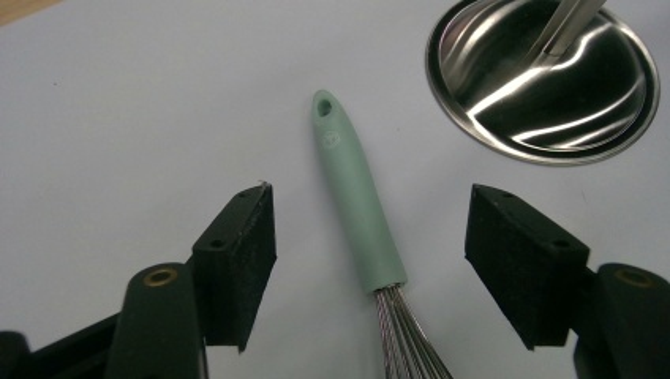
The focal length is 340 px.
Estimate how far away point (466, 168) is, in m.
0.208
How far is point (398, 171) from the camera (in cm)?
20.9
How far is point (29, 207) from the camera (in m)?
0.209
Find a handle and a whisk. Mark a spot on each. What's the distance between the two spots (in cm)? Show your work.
Handle: pixel (380, 267), depth ≈ 16.1 cm
Whisk: pixel (413, 360), depth ≈ 15.2 cm
Offset in the image plane ≈ 4.2 cm
Depth offset = 16.1 − 15.2 = 0.9 cm
Total distance = √(offset in the image plane² + depth offset²) = √(4.2² + 0.9²) = 4.3 cm
